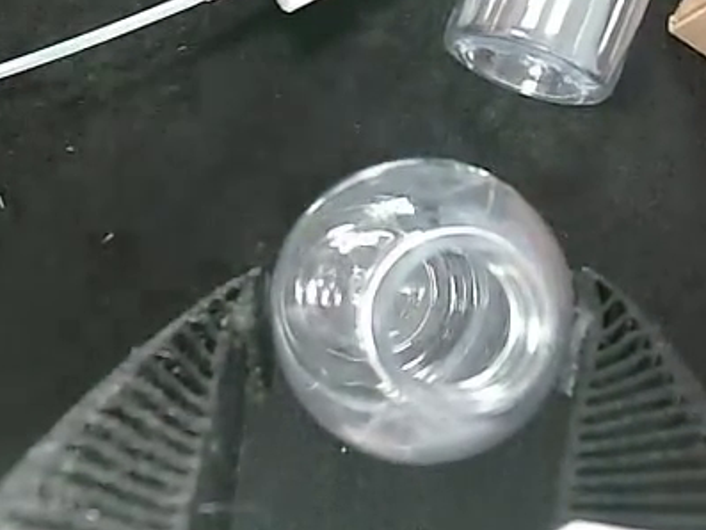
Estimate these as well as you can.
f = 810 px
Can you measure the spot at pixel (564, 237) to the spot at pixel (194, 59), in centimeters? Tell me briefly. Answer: Somewhere around 10.7 cm.
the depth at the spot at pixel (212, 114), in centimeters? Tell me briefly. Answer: Depth: 20.5 cm.
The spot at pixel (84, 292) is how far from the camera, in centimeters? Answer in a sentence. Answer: I'd estimate 20.7 cm.
